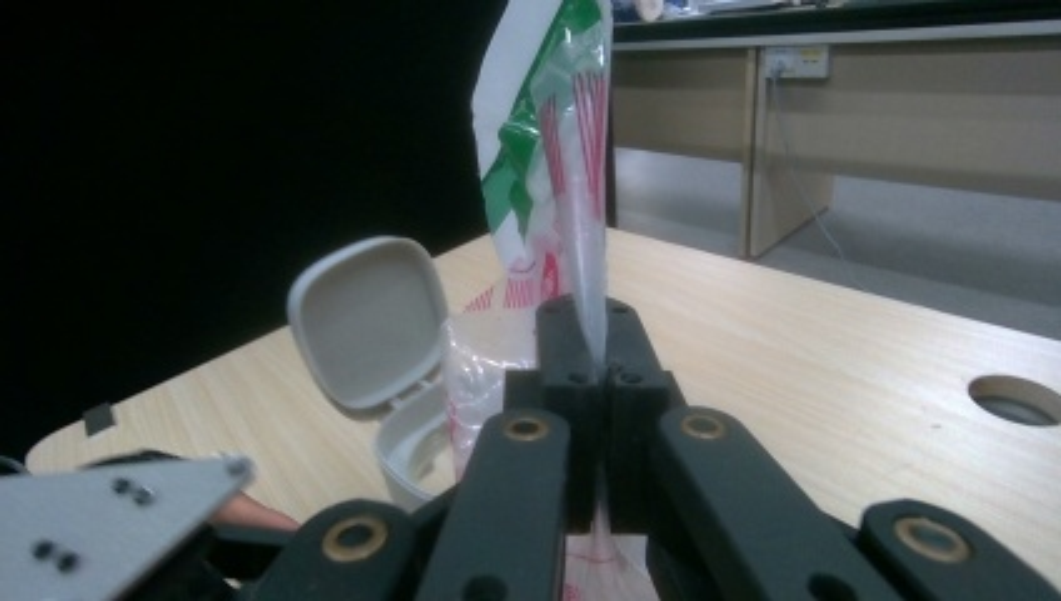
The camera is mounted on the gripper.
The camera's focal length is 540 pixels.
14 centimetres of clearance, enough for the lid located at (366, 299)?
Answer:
yes
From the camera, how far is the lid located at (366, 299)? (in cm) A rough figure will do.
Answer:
25
